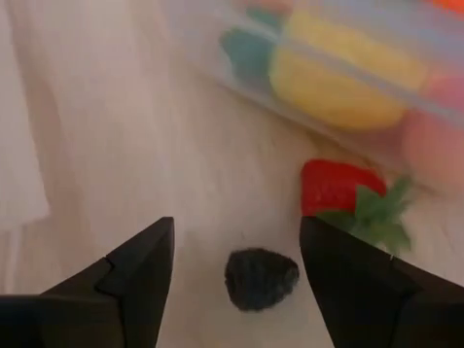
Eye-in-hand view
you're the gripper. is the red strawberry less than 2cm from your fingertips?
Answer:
No
